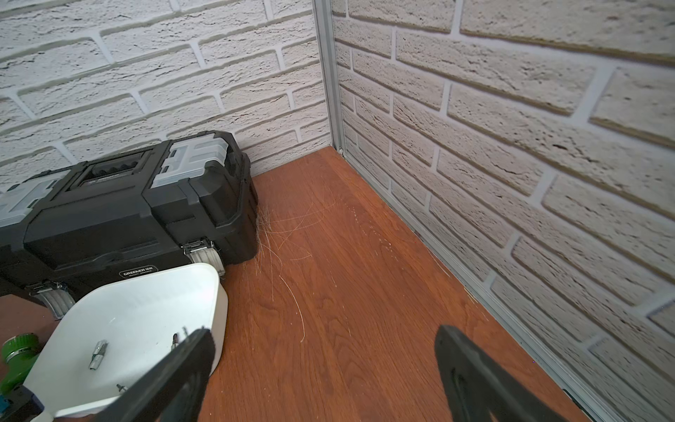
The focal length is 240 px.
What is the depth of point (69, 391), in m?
0.335
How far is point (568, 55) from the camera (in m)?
0.193
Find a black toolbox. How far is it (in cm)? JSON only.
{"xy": [153, 208], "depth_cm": 34.0}
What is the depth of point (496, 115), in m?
0.264
